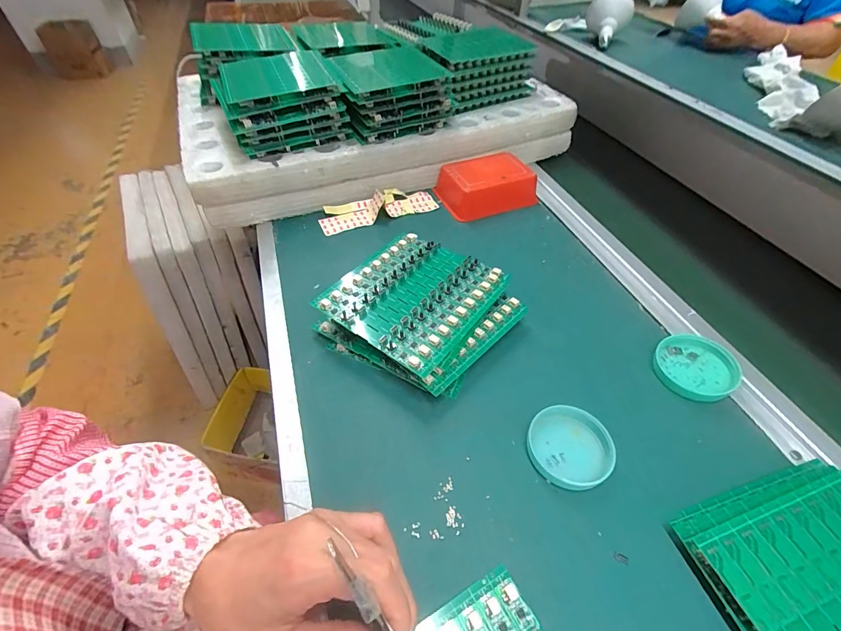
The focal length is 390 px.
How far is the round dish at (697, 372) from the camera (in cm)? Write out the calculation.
Edge pixels: (653, 368), (741, 368)
Actual size: about 8.1 cm
Size in pixels = 741 - 653 = 88 px
Distance from the camera = focal length * actual size / size in pixels = 390 * 8.1 / 88 = 35.9 cm
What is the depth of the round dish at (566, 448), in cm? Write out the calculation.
Edge pixels: (526, 446), (615, 447)
Actual size: about 7.1 cm
Size in pixels = sqrt((615 - 526)^2 + (447 - 446)^2) = 89 px
Distance from the camera = focal length * actual size / size in pixels = 390 * 7.1 / 89 = 31.1 cm
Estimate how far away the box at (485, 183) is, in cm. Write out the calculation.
Edge pixels: (436, 197), (536, 175)
Actual size: about 14.2 cm
Size in pixels = sqrt((536 - 436)^2 + (197 - 175)^2) = 102 px
Distance from the camera = focal length * actual size / size in pixels = 390 * 14.2 / 102 = 54.3 cm
